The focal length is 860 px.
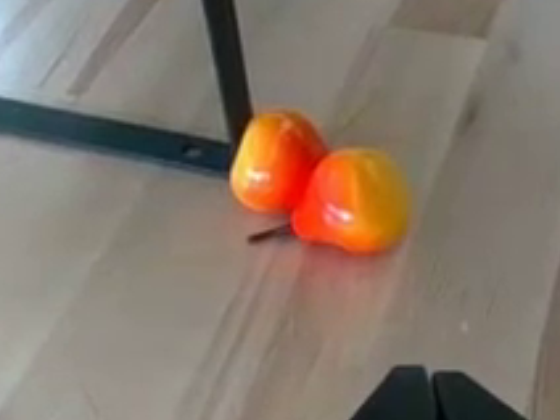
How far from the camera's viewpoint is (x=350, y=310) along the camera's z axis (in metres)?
0.242

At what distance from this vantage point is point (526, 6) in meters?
0.328

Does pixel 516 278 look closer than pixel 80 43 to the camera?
Yes

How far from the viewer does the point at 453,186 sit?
0.269 m

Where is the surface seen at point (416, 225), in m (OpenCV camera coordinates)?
(0.042, 0.005, 0.260)

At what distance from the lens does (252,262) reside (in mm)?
258

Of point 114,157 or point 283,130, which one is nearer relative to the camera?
point 283,130

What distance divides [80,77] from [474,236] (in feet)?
0.532

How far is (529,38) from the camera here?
314 millimetres

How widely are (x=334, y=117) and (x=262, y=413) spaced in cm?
11.5

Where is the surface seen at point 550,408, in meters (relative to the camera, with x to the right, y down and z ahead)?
(0.070, 0.051, 0.213)

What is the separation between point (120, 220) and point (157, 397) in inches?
2.68

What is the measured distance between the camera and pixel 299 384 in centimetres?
22.8

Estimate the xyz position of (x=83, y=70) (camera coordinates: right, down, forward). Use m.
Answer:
(-0.073, -0.052, 0.332)

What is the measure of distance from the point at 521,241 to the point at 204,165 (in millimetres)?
106

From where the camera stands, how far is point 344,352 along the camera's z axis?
0.763ft

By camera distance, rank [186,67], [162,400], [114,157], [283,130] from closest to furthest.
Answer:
[162,400]
[283,130]
[114,157]
[186,67]

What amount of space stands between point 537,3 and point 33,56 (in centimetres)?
19.5

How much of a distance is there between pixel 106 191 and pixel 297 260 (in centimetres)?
7.1

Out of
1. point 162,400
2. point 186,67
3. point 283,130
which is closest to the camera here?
point 162,400

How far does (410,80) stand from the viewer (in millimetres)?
306

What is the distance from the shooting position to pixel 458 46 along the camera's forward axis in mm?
316

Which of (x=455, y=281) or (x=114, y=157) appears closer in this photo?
(x=455, y=281)
